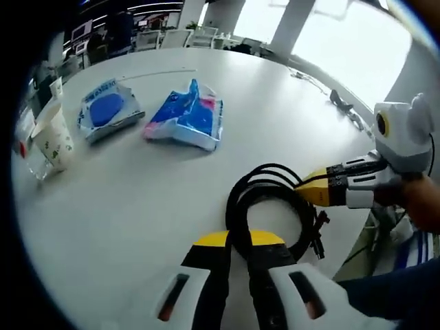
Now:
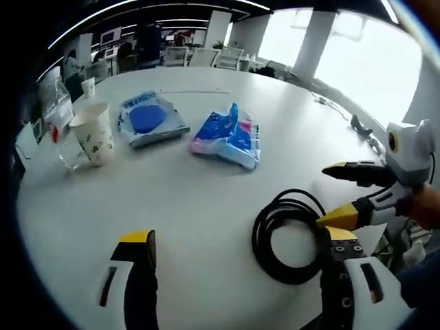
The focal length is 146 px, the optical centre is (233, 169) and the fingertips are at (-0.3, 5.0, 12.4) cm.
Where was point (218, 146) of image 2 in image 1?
[170, 128]
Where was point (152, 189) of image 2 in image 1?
[108, 185]
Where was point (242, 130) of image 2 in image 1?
[203, 108]
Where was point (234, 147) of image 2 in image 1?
[188, 127]
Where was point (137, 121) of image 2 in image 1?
[95, 114]
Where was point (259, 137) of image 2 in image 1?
[224, 114]
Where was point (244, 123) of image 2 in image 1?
[206, 99]
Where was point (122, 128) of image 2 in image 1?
[81, 124]
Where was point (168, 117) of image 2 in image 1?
[125, 104]
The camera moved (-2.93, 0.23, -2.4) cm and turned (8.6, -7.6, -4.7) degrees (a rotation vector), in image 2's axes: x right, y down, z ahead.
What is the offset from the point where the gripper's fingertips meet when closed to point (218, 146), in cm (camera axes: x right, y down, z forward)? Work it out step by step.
Match in image 1: (170, 128)
Lens distortion: too large to triangulate
Depth ≈ 19.3 cm
Right of the camera = (x - centre x) × depth / focal length = (218 - 233) × 19.3 / 146 = -2.0 cm
Down from the camera = (y - centre y) × depth / focal length = (146 - 169) × 19.3 / 146 = -3.0 cm
From the fingertips = (right, down, depth) - fingertips = (-2.0, -3.0, 19.3) - (-0.3, 5.0, 12.4) = (-1.7, -8.0, 6.9) cm
Would the fingertips close on that exact spot? no
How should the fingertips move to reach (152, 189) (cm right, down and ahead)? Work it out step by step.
Match in image 1: (108, 185)
Lens distortion: too large to triangulate
Depth ≈ 16.0 cm
Right of the camera ≈ -10.0 cm
Down from the camera ≈ 2.5 cm
From the fingertips = (right, down, depth) - fingertips = (-10.0, 2.5, 16.0) - (-0.3, 5.0, 12.4) = (-9.7, -2.5, 3.6) cm
Would the fingertips close on that exact spot? no
